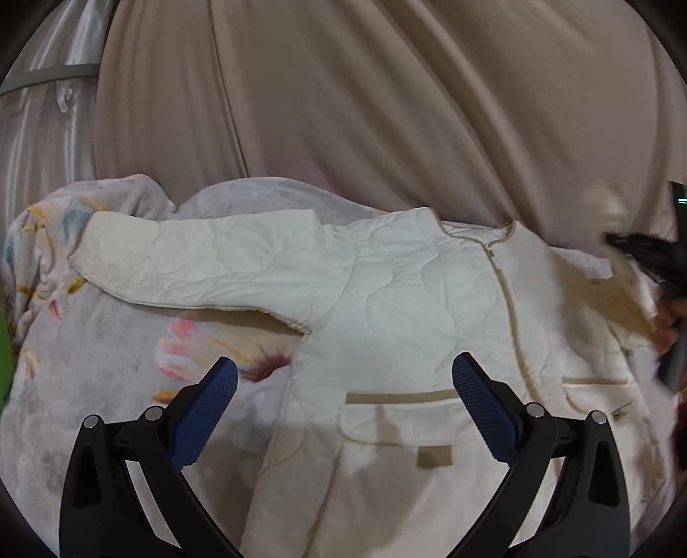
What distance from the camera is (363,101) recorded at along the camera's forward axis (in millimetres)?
371

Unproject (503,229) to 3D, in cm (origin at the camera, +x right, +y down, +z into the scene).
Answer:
(32.0, -10.4, 45.0)

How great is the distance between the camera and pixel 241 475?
16.1cm

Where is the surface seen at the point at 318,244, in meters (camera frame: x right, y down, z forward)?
(-0.032, -0.050, 0.345)

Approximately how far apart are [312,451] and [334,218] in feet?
1.178

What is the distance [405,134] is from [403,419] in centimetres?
43.2

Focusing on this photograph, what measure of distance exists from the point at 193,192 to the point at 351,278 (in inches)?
17.08

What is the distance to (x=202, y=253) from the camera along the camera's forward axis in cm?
34.0

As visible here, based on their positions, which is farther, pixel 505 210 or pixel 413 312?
pixel 505 210

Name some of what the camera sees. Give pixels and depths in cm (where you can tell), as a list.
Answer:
- cream jacket (399, 300): 29.8 cm
- flowery blanket (107, 365)
- pocket (404, 416): 19.8 cm

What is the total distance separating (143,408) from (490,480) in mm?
321

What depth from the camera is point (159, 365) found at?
0.233 meters

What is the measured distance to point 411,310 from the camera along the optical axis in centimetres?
29.0

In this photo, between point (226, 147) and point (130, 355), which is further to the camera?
point (226, 147)

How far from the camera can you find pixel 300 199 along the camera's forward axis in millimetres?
430

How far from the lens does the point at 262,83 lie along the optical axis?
0.352m

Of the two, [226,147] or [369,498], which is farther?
[226,147]

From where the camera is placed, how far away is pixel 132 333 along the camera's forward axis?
25.3 cm
